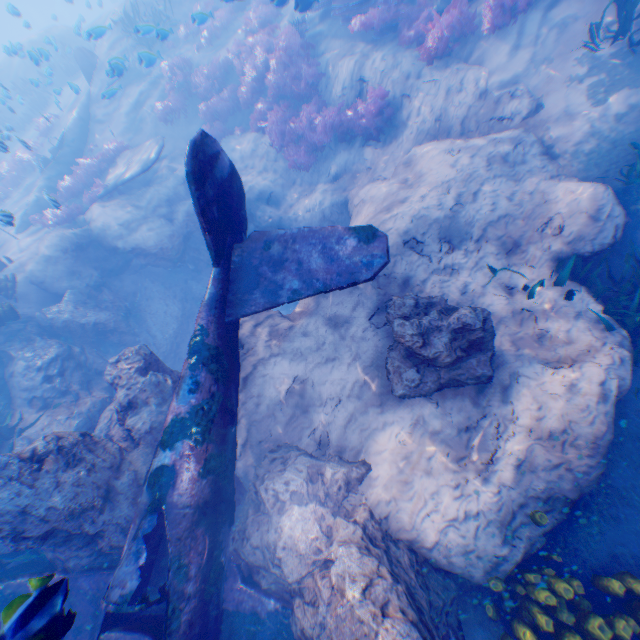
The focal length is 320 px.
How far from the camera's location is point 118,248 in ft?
37.1

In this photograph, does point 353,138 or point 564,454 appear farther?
point 353,138

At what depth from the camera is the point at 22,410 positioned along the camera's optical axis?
7.84 metres

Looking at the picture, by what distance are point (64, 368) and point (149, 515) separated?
6939 mm

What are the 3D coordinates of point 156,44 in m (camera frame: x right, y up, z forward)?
(-7.98, 13.45, 15.62)

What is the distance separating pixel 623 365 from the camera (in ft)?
13.5

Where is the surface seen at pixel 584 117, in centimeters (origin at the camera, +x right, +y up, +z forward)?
(530, 406, 641)

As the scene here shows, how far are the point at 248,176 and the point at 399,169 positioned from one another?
623 cm

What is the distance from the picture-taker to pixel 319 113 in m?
10.6

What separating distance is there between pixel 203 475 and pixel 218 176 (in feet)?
14.2

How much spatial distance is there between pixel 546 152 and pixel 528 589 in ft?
24.6

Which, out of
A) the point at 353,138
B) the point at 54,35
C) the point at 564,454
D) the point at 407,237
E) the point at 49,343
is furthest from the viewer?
the point at 54,35

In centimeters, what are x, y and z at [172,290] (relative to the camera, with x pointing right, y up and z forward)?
(-624, 125, 1353)

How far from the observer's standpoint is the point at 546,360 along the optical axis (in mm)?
4598

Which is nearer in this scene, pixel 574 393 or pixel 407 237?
pixel 574 393

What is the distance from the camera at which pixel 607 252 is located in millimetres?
5473

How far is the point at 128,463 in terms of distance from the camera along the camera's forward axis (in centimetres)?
490

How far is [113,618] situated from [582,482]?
5.45 metres

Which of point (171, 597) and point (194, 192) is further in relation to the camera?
point (194, 192)

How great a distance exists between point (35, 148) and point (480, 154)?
69.0 feet

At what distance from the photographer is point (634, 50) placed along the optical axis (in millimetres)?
6219

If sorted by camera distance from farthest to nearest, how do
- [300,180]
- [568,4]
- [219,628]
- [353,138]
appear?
[300,180]
[353,138]
[568,4]
[219,628]

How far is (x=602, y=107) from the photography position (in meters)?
6.29
